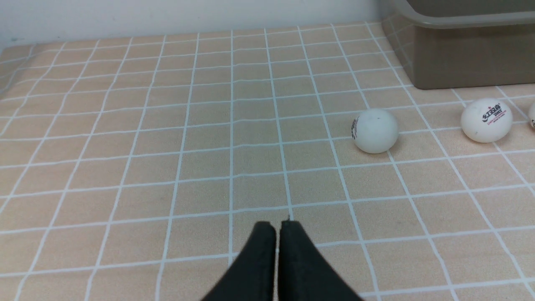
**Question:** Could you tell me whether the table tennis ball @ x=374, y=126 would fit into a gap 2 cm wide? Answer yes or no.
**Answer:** no

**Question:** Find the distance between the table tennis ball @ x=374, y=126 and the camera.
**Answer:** around 32.0 cm

